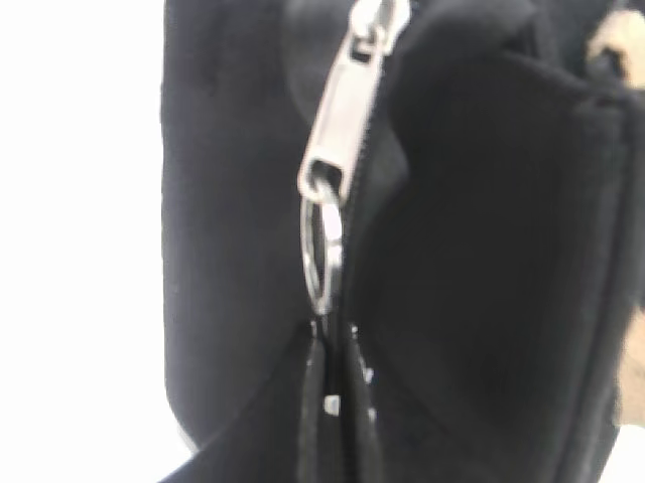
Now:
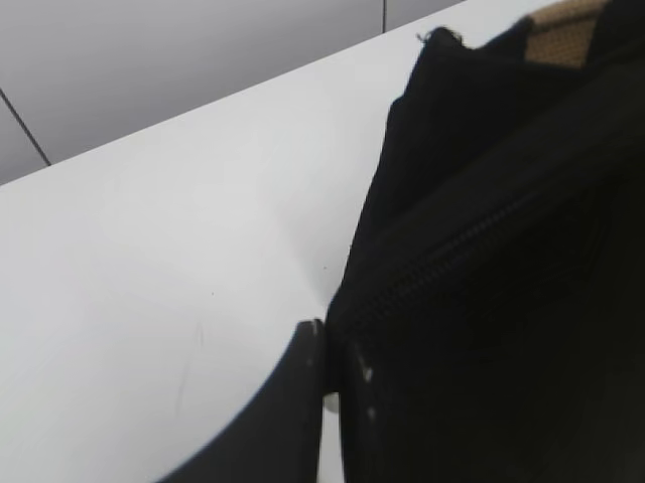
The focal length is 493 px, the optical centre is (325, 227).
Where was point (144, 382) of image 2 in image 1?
out of view
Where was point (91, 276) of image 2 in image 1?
out of view
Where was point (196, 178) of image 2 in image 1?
out of view
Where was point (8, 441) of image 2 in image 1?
out of view
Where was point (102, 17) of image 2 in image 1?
out of view
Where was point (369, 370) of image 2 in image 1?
on the gripper
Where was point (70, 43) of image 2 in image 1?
out of view
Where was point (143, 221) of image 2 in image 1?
out of view
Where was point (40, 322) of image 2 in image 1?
out of view
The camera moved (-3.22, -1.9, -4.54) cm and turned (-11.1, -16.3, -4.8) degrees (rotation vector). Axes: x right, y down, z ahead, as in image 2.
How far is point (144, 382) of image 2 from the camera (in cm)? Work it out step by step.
Match in image 1: out of view, so can't triangulate
Estimated depth ≈ 25.3 cm
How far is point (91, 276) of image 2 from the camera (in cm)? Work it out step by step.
Match in image 1: out of view, so can't triangulate
Estimated depth ≈ 30.1 cm
